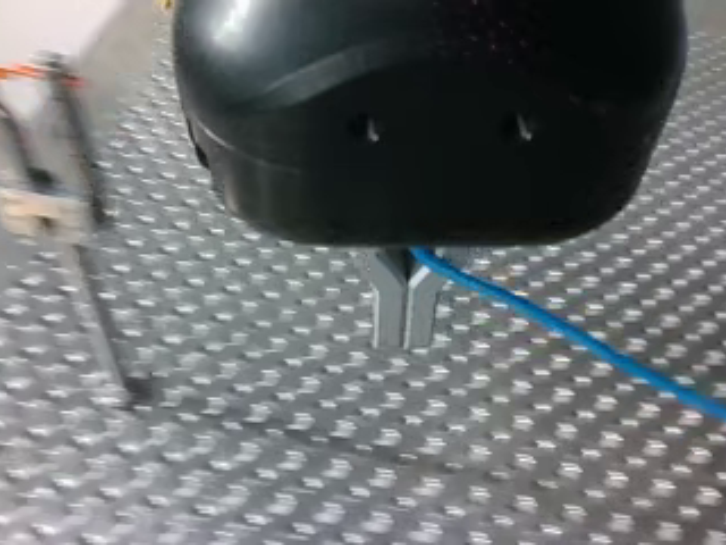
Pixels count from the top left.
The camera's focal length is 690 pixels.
Is the spot at pixel (148,448) less than 4.8 in from the camera? Return JSON.
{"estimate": false}
Is the spot at pixel (638,123) less than 2 in from the camera? Return JSON.
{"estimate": false}
Is the spot at pixel (291,464) less than 8.9 in from the camera? Return JSON.
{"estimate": false}
Is the spot at pixel (248,344) less than 30 in from the camera? Return JSON.
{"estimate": true}
Is the spot at pixel (604,416) less than 20 in from the camera? Return JSON.
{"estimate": true}
Is the spot at pixel (348,107) less than 2 in from the camera? Return JSON.
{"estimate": false}
Estimate depth: the spot at pixel (534,441). I need it in inches. No need to be exact. Return JSON.
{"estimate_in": 12}
